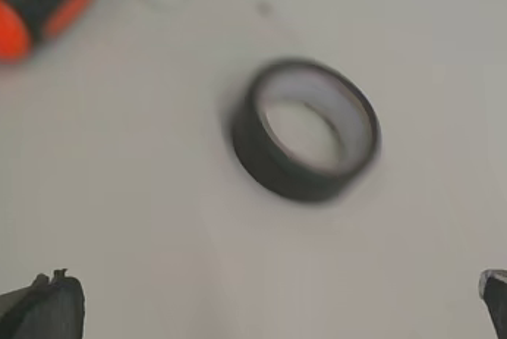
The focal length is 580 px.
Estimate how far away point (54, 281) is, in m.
0.093
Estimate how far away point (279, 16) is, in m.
0.228
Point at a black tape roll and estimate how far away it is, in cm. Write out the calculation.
Location: (308, 82)
Opposite edges: (246, 93), (364, 171)
Apparent span = sqrt((364 - 246)^2 + (171 - 93)^2) = 141 px
Real span: about 4.7 cm
Distance = focal length * real span / apparent span = 580 * 4.7 / 141 = 19.3 cm
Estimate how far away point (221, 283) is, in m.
0.169
